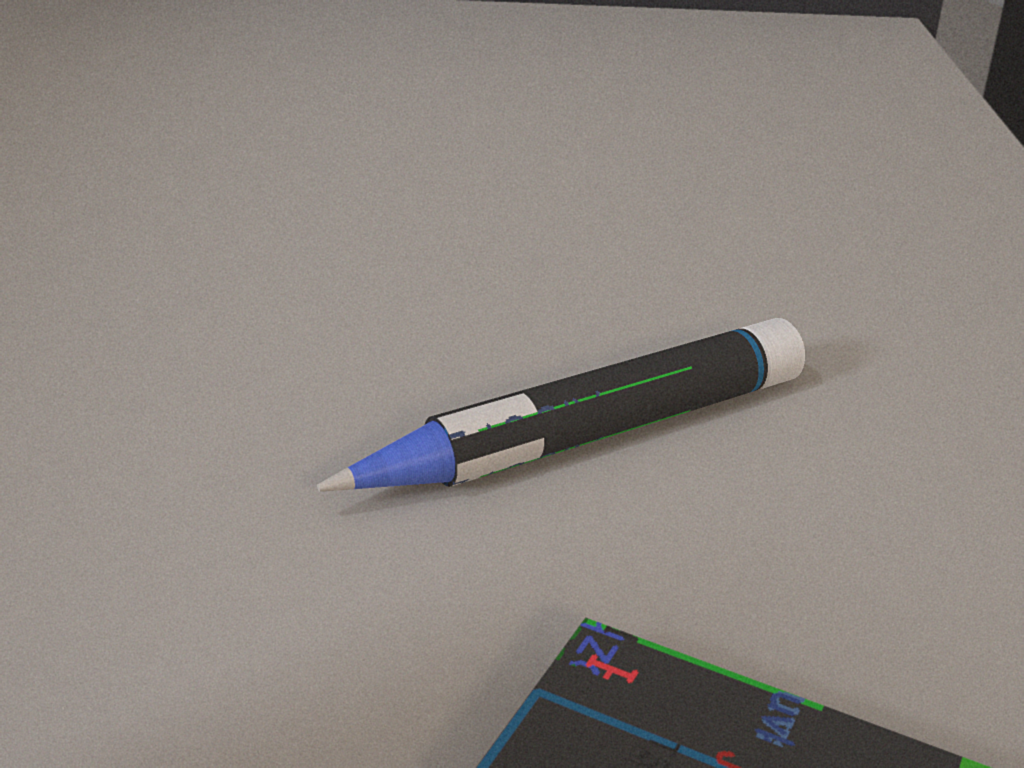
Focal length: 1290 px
Give me the depth of point (x=919, y=618). Give it in inches. Roughly is fine.
Roughly 11 inches.
In three-dimensional space, how far apart are the marker located at (x=581, y=409) and point (x=582, y=584) in inches? Roughly is fine.
Roughly 2 inches.
Please estimate how far point (x=387, y=390) lies from point (x=765, y=16). Give it in inches. Roughly is fine.
Roughly 17 inches.
How far does the camera sit from the marker located at (x=581, y=409) in inches? Roughly is fine.
Roughly 13 inches.
